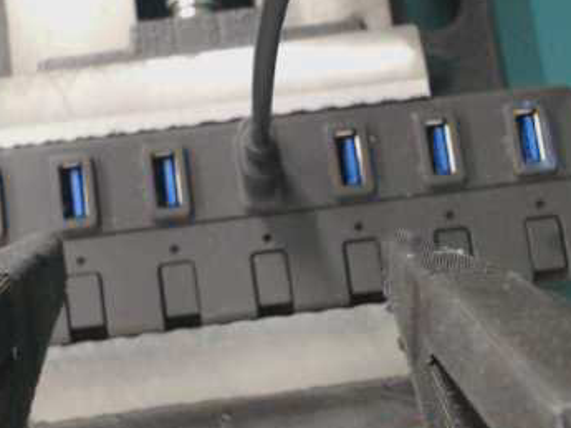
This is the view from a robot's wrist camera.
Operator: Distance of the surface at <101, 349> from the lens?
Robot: 0.233 metres.
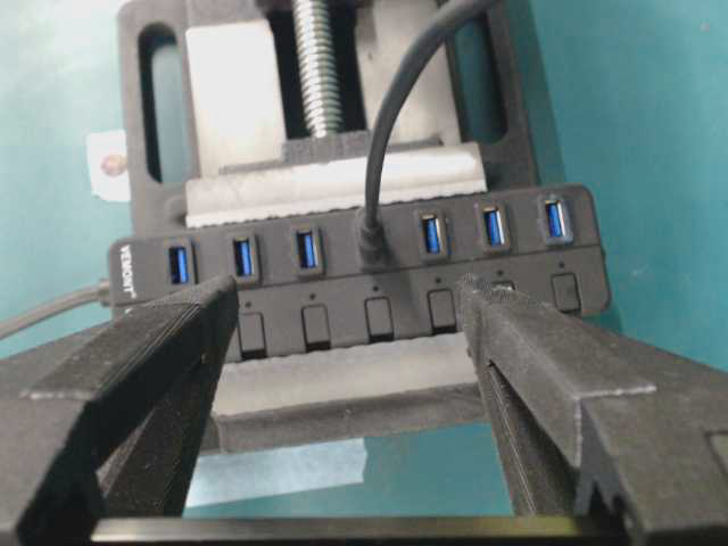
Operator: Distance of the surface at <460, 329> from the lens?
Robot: 0.241 metres.
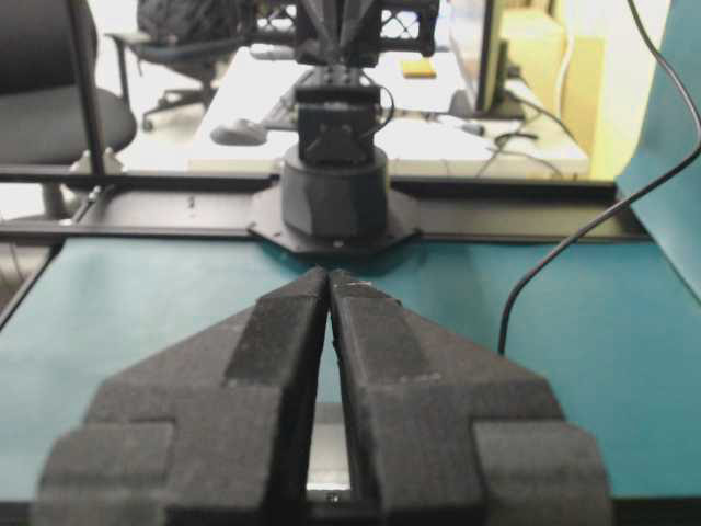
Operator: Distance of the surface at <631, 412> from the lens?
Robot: 0.555 metres.
